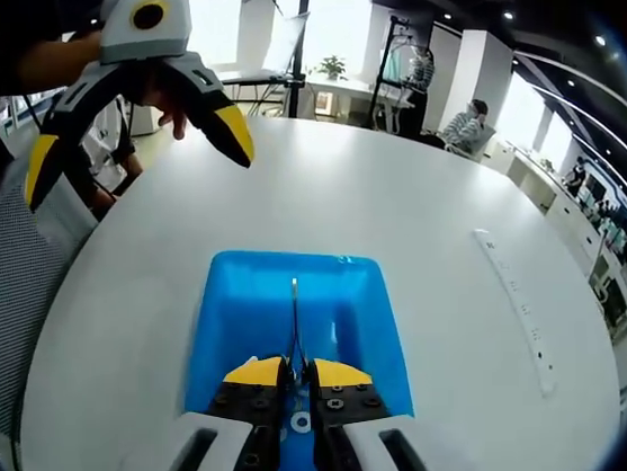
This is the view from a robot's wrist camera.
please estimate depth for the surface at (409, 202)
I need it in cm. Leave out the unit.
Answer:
37
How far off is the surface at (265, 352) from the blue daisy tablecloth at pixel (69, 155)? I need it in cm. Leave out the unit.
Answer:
not in this picture
